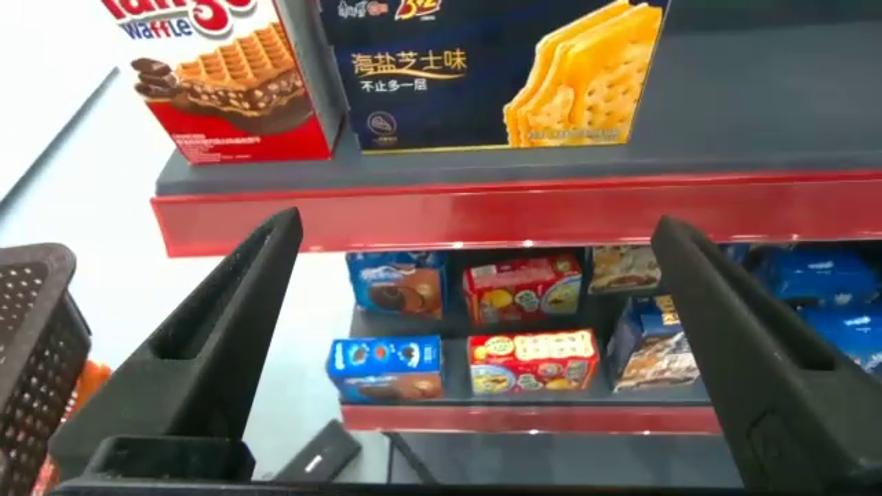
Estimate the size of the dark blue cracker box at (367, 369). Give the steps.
True size: about 13.9 cm
Opposite edges: (327, 371), (441, 367)
Apparent size = sqrt((441 - 327)^2 + (371 - 367)^2) = 114 px
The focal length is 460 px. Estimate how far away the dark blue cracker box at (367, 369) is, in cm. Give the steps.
Distance = focal length * true size / apparent size = 460 * 13.9 / 114 = 56.1 cm
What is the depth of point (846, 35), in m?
0.326
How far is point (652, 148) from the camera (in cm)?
26.3
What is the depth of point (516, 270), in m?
0.586
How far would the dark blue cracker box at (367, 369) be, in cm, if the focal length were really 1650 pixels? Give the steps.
Distance = focal length * true size / apparent size = 1650 * 13.9 / 114 = 201.2 cm
